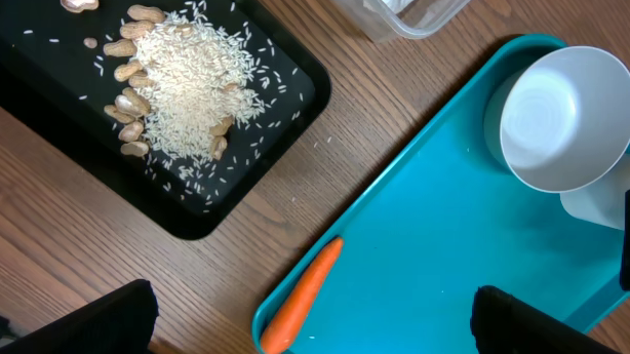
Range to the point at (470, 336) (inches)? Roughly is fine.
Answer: 15 in
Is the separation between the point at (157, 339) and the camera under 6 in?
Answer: No
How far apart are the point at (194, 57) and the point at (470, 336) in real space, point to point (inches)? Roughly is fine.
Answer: 16 in
